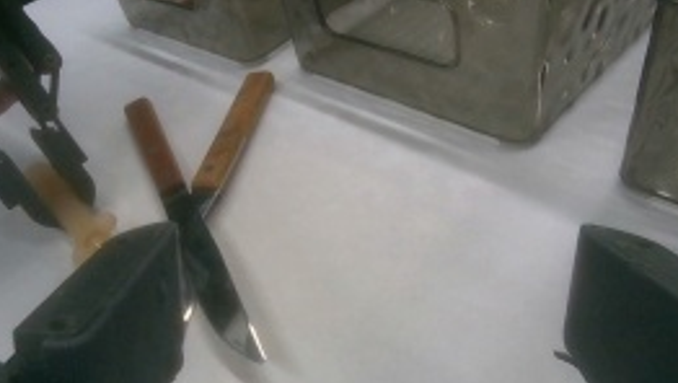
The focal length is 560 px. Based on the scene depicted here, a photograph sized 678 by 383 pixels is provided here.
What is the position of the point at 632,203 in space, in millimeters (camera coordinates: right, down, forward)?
(112, 5, 217)

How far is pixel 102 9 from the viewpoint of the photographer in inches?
17.95

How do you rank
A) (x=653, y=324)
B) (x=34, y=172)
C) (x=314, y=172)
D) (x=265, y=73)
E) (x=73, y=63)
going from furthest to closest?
(x=73, y=63)
(x=265, y=73)
(x=34, y=172)
(x=314, y=172)
(x=653, y=324)

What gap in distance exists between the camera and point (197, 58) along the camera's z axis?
1.198ft

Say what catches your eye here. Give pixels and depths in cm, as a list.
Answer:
- knives [195,185]: 25.3 cm
- fork [76,221]: 25.3 cm

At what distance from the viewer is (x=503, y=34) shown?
219 mm

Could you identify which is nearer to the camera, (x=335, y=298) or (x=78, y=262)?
(x=335, y=298)

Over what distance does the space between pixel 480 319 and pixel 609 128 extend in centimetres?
11.5

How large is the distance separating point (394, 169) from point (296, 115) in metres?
0.072

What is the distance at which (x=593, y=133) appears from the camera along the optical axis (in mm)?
248

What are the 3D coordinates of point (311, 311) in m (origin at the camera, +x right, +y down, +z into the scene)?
(-0.010, 0.044, 0.206)

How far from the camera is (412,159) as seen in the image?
0.258m

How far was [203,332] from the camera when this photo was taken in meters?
0.206

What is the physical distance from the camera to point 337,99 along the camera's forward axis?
30.3 centimetres

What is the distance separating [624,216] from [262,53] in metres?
0.224

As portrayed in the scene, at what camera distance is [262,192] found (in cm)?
25.9

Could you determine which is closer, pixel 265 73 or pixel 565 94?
pixel 565 94

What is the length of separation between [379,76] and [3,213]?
20.4cm
